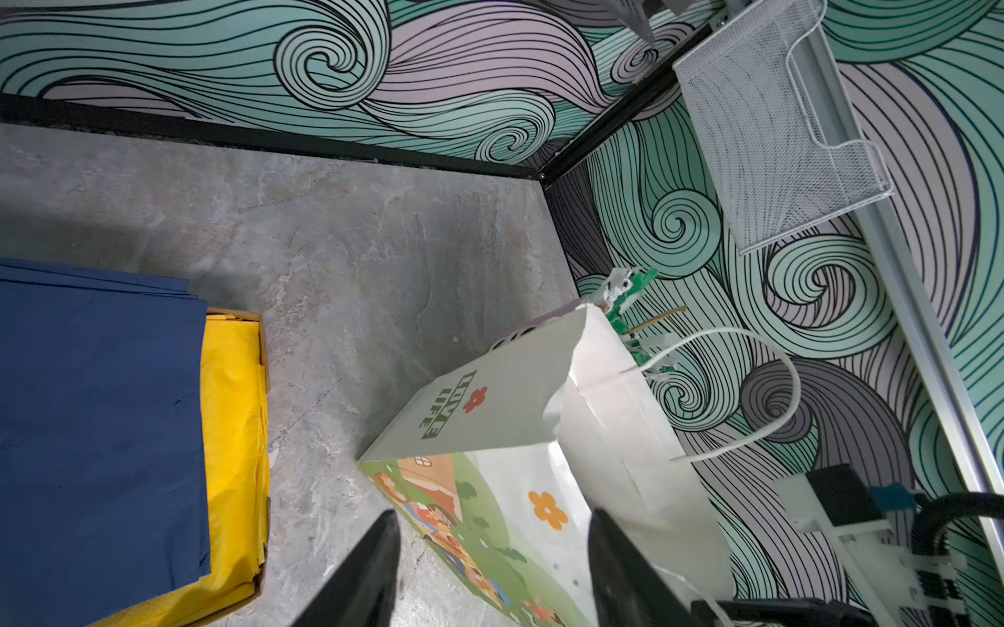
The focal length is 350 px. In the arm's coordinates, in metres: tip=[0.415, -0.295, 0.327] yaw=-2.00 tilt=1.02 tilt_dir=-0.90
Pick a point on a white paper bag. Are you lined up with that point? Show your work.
White paper bag: at (535, 436)
Where the gripper would land if lowered vertically: (291, 495)
Offset right in the picture ≈ 0.075 m
Offset up in the picture ≈ 0.031 m
Picture right, in the arm's axes = (cos(yaw), sin(yaw)) = (cos(-2.00), sin(-2.00)) = (-0.416, -0.909)
Picture up, in the arm's axes = (-sin(yaw), cos(yaw)) = (0.909, -0.416)
Move = offset right × picture right + offset up × picture up = 0.075 × (-0.416, -0.909) + 0.031 × (0.909, -0.416) = (-0.003, -0.081) m
New position = tip + move = (0.415, -0.295) + (-0.003, -0.081) = (0.412, -0.376) m
Length of the move = √((-0.003)² + (-0.081)²) = 0.081 m
Lined up (within 0.02 m)? 0.081 ≥ 0.02, so no
